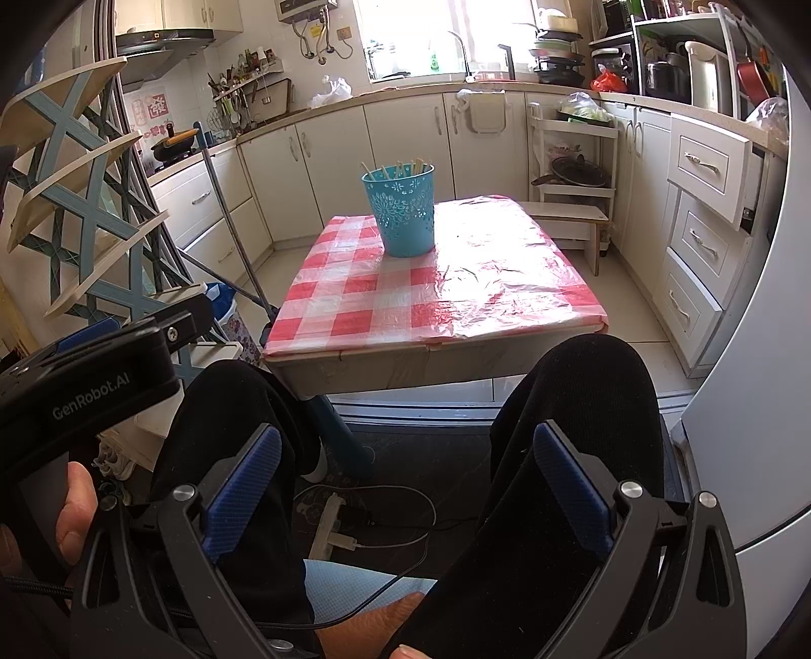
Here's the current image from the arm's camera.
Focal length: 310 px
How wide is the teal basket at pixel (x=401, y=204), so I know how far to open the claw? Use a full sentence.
To fit around the teal basket at pixel (x=401, y=204), the fingers should spread 4.4in.
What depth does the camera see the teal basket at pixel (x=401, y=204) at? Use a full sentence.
From the lens, the teal basket at pixel (x=401, y=204) is about 19.7in away.
